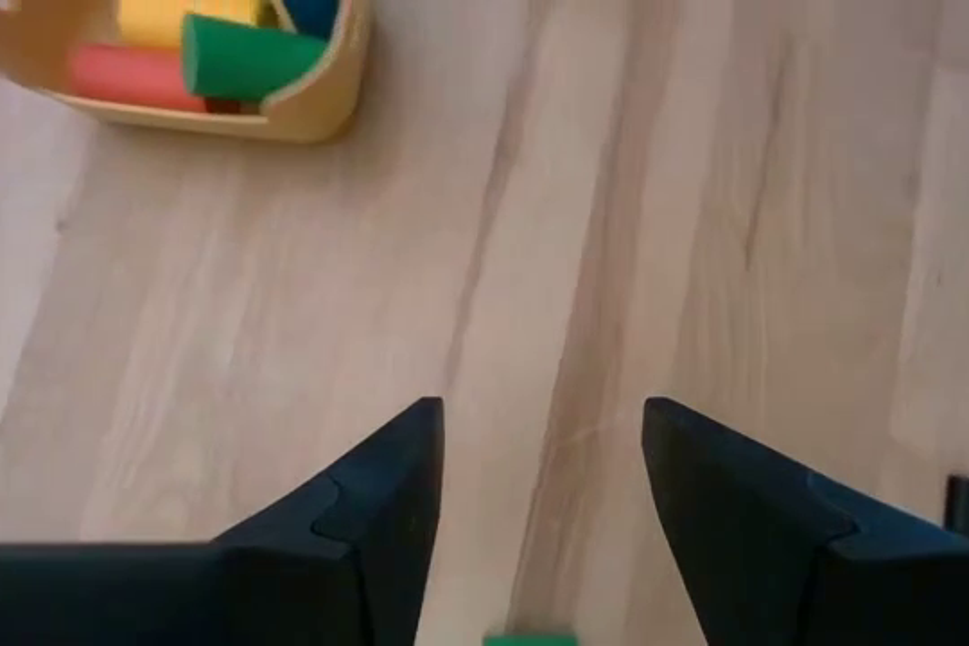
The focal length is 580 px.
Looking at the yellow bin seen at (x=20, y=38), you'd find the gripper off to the right in this shot.
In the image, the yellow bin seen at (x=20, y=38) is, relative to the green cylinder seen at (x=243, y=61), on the left.
